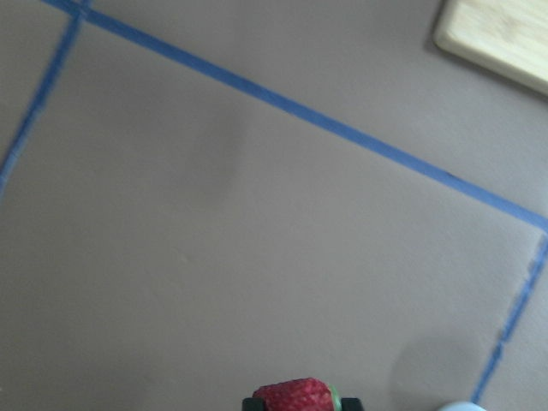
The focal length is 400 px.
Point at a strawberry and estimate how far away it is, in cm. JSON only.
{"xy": [306, 394], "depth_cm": 15.0}
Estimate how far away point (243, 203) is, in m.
0.297
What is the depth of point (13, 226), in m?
0.285
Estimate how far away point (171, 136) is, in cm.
29.2
